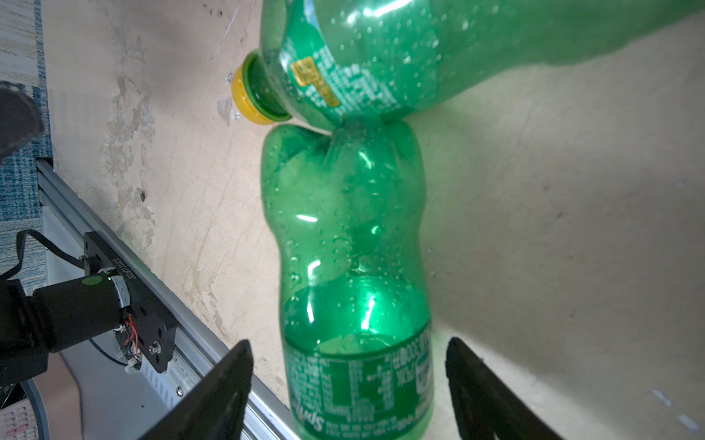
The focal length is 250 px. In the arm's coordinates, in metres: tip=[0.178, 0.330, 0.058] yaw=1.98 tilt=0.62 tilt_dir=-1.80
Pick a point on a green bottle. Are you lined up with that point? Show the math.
Green bottle: at (343, 307)
Where the gripper would land if lowered straight down: (345, 358)
Error right in the picture ~ 0.007 m
Error up in the picture ~ 0.027 m
Picture right, in the arm's axes = (cos(yaw), sin(yaw)) = (cos(1.98), sin(1.98)) = (-0.398, 0.917)
Picture up, in the arm's axes = (-sin(yaw), cos(yaw)) = (-0.917, -0.398)
Move = error right * picture right + error up * picture up = 0.007 * (-0.398, 0.917) + 0.027 * (-0.917, -0.398) = (-0.028, -0.004) m
New position = tip + move = (0.178, 0.330) + (-0.028, -0.004) = (0.150, 0.326) m
Length of the move = sqrt((-0.028)**2 + (-0.004)**2) = 0.028 m
Lined up (within 0.02 m)? 0.028 >= 0.02, so no
